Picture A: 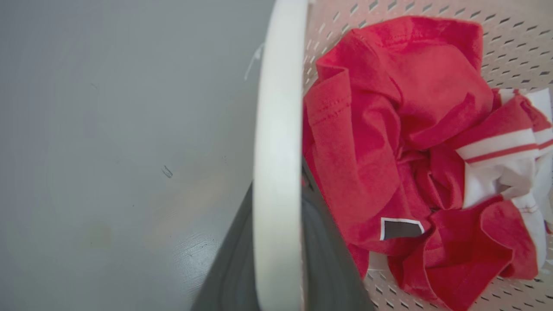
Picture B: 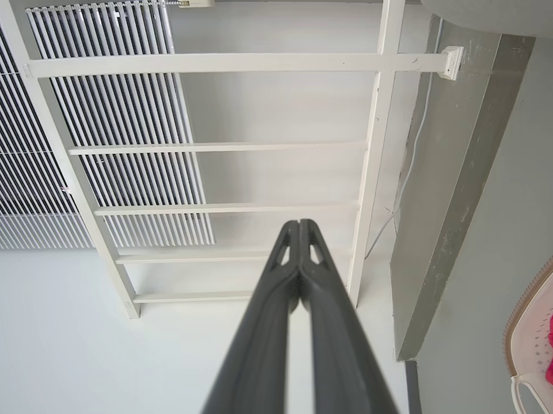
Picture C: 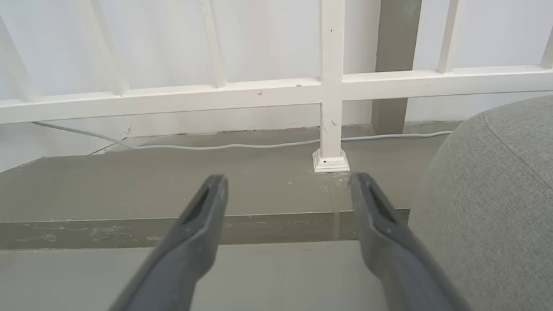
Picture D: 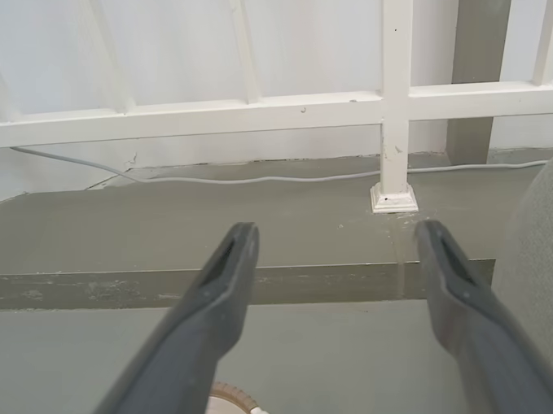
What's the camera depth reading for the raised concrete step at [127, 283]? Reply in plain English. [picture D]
The picture puts the raised concrete step at [127, 283] at a depth of 60.9 centimetres.
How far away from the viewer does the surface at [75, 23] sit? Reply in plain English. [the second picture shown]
The depth of the surface at [75, 23] is 69.3 centimetres.
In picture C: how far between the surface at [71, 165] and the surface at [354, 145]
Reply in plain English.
A string stretched from the surface at [71, 165] to the surface at [354, 145] would measure 68.1 centimetres.
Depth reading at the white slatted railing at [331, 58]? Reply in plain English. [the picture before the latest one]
The estimated depth of the white slatted railing at [331, 58] from the camera is 53.1 centimetres.
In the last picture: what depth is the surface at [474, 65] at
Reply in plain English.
Measured from the camera, the surface at [474, 65] is 66.9 centimetres away.
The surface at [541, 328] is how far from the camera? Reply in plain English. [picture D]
Measured from the camera, the surface at [541, 328] is 25.6 centimetres away.
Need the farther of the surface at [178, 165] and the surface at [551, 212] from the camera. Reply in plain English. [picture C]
As for the surface at [178, 165] and the surface at [551, 212], the farther away is the surface at [178, 165].
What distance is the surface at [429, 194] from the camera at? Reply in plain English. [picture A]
Seen from the camera, the surface at [429, 194] lies at a depth of 16.4 centimetres.
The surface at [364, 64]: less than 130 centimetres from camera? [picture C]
Yep.
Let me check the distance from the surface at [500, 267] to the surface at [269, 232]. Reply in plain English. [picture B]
The distance of the surface at [500, 267] from the surface at [269, 232] is about 78.6 centimetres.
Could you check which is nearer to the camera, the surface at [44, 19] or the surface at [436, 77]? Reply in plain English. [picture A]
For the surface at [44, 19] versus the surface at [436, 77], closer to the camera is the surface at [436, 77].
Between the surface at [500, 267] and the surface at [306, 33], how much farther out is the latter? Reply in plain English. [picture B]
Compared with the surface at [500, 267], the surface at [306, 33] is farther from the lens by 23.3 centimetres.
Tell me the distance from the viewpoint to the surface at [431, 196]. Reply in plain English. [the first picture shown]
The z-distance from the camera to the surface at [431, 196] is 16.4 centimetres.
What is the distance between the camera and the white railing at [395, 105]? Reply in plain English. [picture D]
The picture puts the white railing at [395, 105] at a depth of 54.0 centimetres.
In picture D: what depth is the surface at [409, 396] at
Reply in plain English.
The camera is separated from the surface at [409, 396] by 44.2 centimetres.
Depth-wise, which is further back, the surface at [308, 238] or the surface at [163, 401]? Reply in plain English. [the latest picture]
Of the surface at [308, 238] and the surface at [163, 401], the camera is farther from the surface at [308, 238].
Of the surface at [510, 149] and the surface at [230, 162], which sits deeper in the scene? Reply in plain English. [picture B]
Of the surface at [510, 149] and the surface at [230, 162], the camera is farther from the surface at [230, 162].
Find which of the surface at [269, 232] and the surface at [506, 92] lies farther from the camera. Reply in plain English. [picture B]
In terms of distance to the camera, between the surface at [269, 232] and the surface at [506, 92] the larger belongs to the surface at [269, 232].
